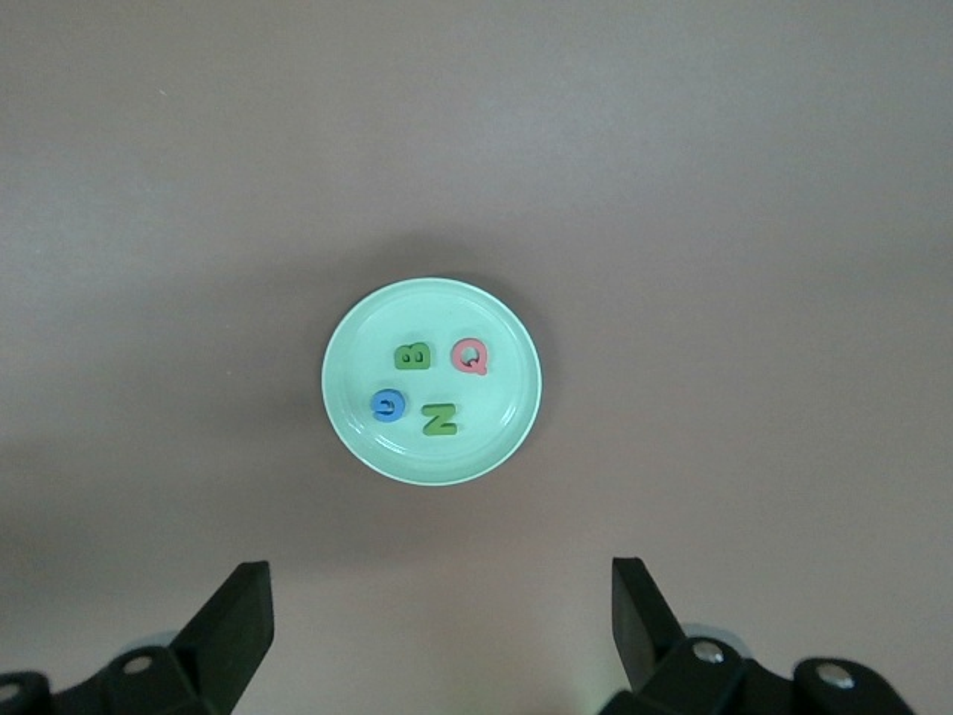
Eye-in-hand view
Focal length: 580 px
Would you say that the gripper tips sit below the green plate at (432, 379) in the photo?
yes
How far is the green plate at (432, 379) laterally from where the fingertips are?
left 30mm
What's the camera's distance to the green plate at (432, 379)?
543mm
